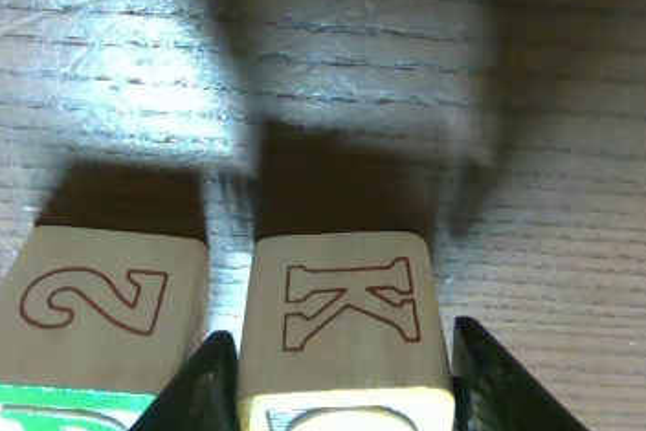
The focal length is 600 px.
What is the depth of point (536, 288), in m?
0.112
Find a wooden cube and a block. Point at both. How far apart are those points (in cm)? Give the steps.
Wooden cube: at (92, 323), depth ≈ 8.9 cm
Block: at (345, 398), depth ≈ 8.1 cm
Offset in the image plane ≈ 3.9 cm
Depth offset = 8.9 - 8.1 = 0.8 cm
Total distance = sqrt(offset in the image plane^2 + depth offset^2) = sqrt(3.9^2 + 0.8^2) = 4.0 cm
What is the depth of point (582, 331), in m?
0.120
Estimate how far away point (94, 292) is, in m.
0.093
